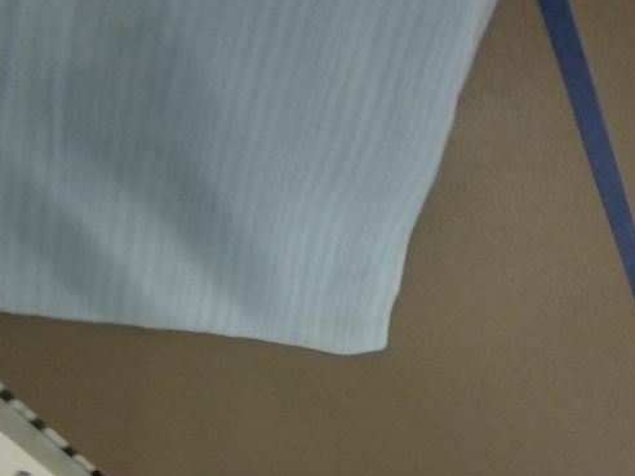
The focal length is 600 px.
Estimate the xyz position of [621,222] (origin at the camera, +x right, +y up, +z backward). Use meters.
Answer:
(0.132, 0.007, -0.259)

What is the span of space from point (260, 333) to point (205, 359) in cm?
2.8

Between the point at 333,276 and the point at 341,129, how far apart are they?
0.210 feet

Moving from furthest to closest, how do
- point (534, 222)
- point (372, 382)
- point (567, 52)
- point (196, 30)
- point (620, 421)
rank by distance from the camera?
point (620, 421) > point (372, 382) > point (534, 222) > point (567, 52) > point (196, 30)

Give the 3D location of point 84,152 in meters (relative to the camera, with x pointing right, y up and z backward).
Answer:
(-0.083, 0.030, -0.213)

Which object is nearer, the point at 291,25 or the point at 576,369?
the point at 291,25

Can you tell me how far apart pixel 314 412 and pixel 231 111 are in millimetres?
149

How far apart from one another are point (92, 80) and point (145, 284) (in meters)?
0.080

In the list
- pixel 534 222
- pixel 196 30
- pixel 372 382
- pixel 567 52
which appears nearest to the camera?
pixel 196 30

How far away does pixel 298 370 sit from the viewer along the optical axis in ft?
0.892

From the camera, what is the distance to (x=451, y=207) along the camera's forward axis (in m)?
0.245

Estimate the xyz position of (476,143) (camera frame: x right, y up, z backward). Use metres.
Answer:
(0.063, 0.037, -0.235)

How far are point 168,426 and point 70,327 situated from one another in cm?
6.7

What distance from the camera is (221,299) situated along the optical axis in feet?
0.810

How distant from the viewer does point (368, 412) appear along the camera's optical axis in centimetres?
28.8

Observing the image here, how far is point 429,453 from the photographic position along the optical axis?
305 mm

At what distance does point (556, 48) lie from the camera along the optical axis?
222 millimetres

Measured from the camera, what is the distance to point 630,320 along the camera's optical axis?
282 mm

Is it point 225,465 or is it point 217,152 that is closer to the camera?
point 217,152

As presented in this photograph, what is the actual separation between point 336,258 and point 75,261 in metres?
0.102

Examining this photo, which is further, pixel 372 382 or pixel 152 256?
pixel 372 382

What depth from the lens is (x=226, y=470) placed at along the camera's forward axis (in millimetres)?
293

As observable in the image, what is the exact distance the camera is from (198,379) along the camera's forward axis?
0.267m
